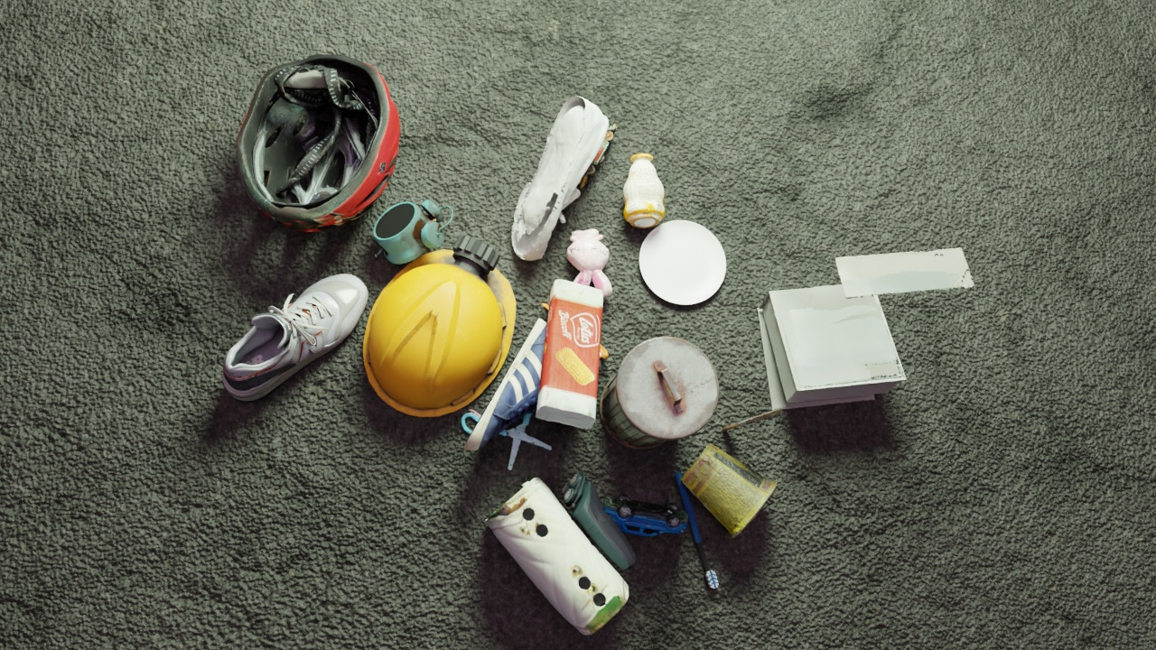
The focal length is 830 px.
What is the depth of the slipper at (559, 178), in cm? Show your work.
Edges: (595, 104), (519, 258)
Physical span across the line of sight ≈ 25.3 cm
Span in the image = √((595 − 519)² + (258 − 104)²) = 172 px
Depth = focal length × physical span ÷ span in the image = 830 × 25.3 ÷ 172 = 122.1 cm
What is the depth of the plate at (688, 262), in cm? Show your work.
Edges: (638, 261), (726, 261)
Physical span across the line of sight ≈ 13.5 cm
Span in the image = 726 − 638 = 88 px
Depth = focal length × physical span ÷ span in the image = 830 × 13.5 ÷ 88 = 127.3 cm
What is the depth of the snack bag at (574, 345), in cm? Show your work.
Edges: (580, 284), (564, 424)
Physical span across the line of sight ≈ 19.3 cm
Span in the image = √((580 − 564)² + (424 − 284)²) = 141 px
Depth = focal length × physical span ÷ span in the image = 830 × 19.3 ÷ 141 = 113.6 cm
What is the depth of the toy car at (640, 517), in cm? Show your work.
Edges: (605, 511), (687, 523)
Physical span across the line of sight ≈ 11.6 cm
Span in the image = √((687 − 605)² + (523 − 511)²) = 83 px
Depth = focal length × physical span ÷ span in the image = 830 × 11.6 ÷ 83 = 116.0 cm
